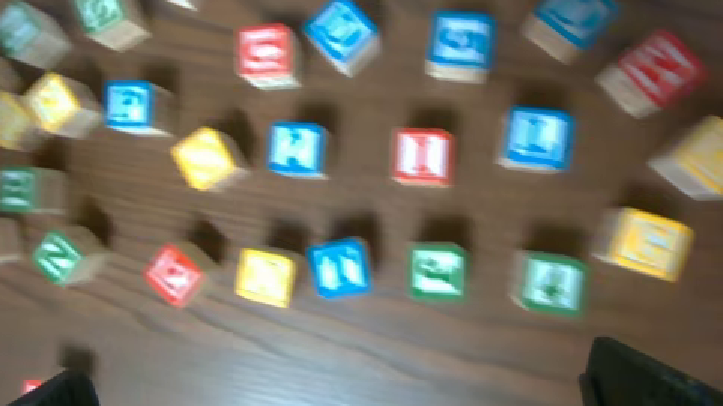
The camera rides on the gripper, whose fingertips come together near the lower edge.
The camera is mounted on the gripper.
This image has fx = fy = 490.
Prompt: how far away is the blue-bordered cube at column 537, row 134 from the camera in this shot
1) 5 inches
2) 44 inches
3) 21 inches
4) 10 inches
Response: 4) 10 inches

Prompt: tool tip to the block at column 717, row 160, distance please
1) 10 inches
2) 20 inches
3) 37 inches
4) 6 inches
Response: 1) 10 inches

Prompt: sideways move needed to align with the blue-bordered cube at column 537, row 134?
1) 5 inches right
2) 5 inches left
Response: 1) 5 inches right

